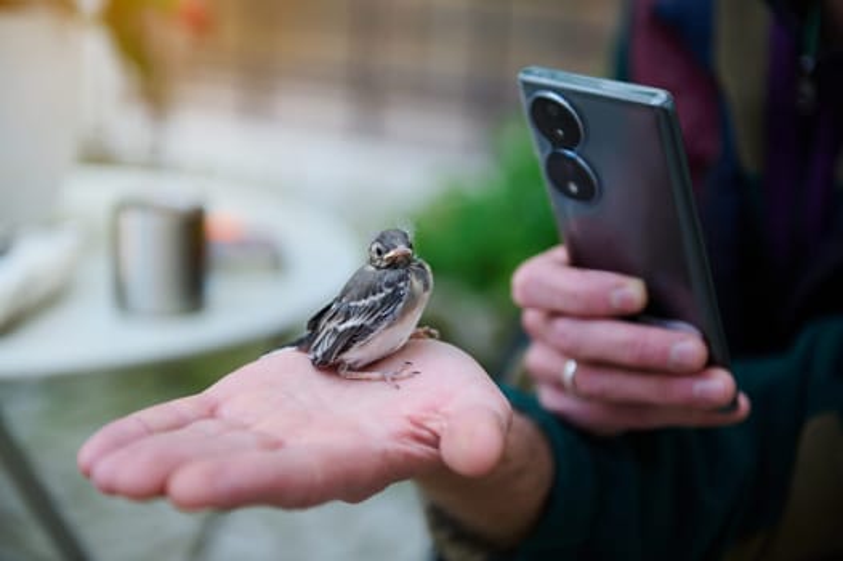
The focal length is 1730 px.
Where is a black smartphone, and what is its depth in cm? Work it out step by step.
Position in the image: (624, 193)
Opposite edges: (556, 71), (720, 363)
Size in the image = √((720 − 556)² + (363 − 71)²) = 335 px
Real size ≈ 16.0 cm
Depth = focal length × real size ÷ size in the image = 1730 × 16.0 ÷ 335 = 82.6 cm
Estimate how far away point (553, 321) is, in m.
0.984
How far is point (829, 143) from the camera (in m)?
1.150
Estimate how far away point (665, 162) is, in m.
0.794
